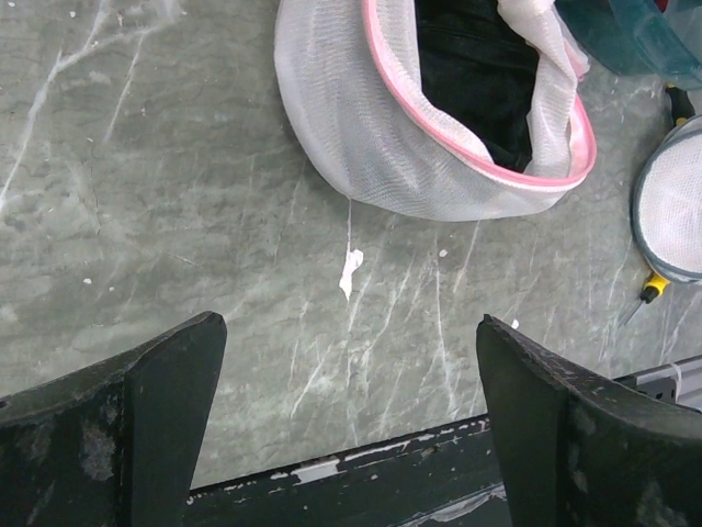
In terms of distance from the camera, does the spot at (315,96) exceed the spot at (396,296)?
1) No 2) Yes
1

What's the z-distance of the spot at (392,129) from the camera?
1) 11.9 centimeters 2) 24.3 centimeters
2

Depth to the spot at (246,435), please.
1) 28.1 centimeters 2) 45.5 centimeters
1

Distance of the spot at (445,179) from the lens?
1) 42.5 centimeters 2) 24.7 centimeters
2

